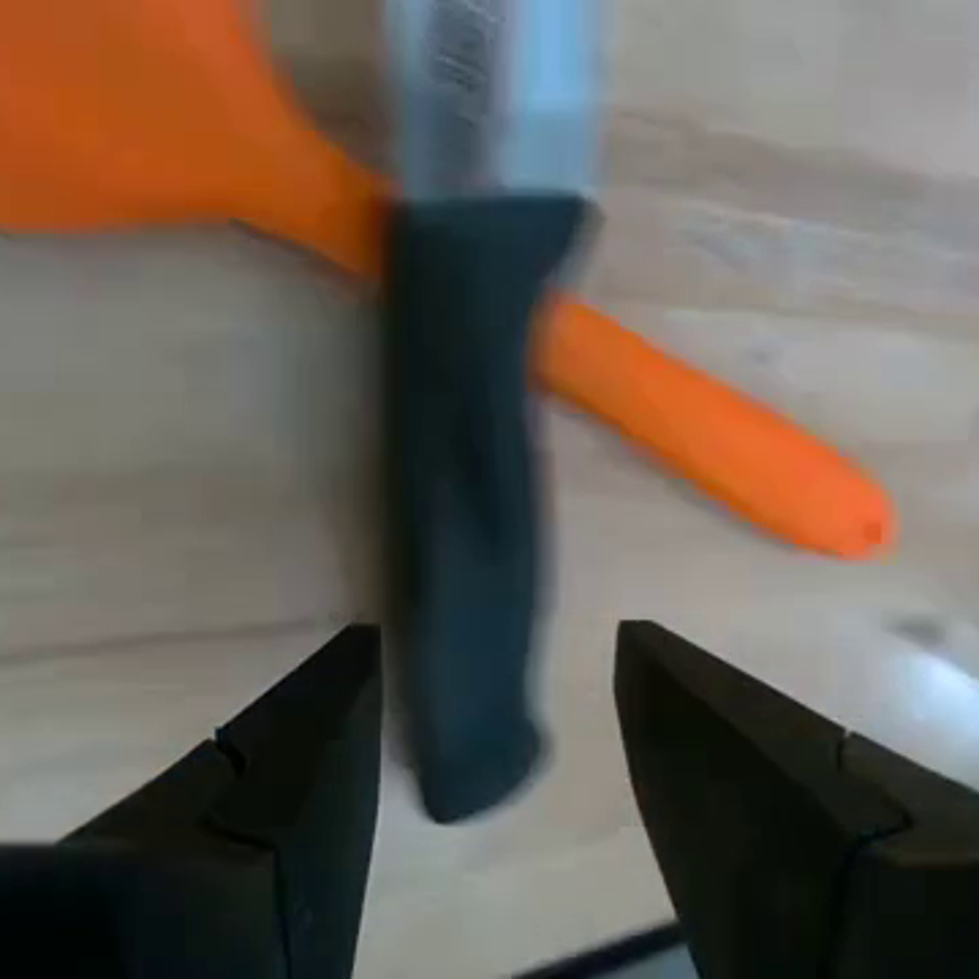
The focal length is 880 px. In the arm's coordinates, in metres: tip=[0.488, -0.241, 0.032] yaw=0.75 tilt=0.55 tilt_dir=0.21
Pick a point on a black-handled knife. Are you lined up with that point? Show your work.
Black-handled knife: pixel (460, 545)
Where the gripper would land: (438, 587)
Error right in the picture ~ 0.004 m
Error up in the picture ~ 0.006 m
Picture right, in the arm's axes = (cos(yaw), sin(yaw)) = (cos(0.75), sin(0.75)) = (0.732, 0.682)
Picture up, in the arm's axes = (-sin(yaw), cos(yaw)) = (-0.682, 0.732)
Move = error right * picture right + error up * picture up = 0.004 * (0.732, 0.682) + 0.006 * (-0.682, 0.732) = (-0.001, 0.007) m
Goal = tip + move = (0.488, -0.241) + (-0.001, 0.007) = (0.487, -0.234) m
Length of the move = sqrt((-0.001)**2 + 0.007**2) = 0.007 m
Lined up (within 0.02 m)? 0.007 < 0.02, so yes
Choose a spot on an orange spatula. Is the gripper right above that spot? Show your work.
Orange spatula: pixel (23, 110)
Where the gripper would land: (438, 587)
Error right in the picture ~ -0.037 m
Error up in the picture ~ 0.063 m
Picture right, in the arm's axes = (cos(yaw), sin(yaw)) = (cos(0.75), sin(0.75)) = (0.732, 0.682)
Picture up, in the arm's axes = (-sin(yaw), cos(yaw)) = (-0.682, 0.732)
Move = error right * picture right + error up * picture up = -0.037 * (0.732, 0.682) + 0.063 * (-0.682, 0.732) = (-0.070, 0.021) m
Goal = tip + move = (0.488, -0.241) + (-0.070, 0.021) = (0.418, -0.220) m
Length of the move = sqrt((-0.070)**2 + 0.021**2) = 0.073 m
Lined up (within 0.02 m)? 0.073 >= 0.02, so no
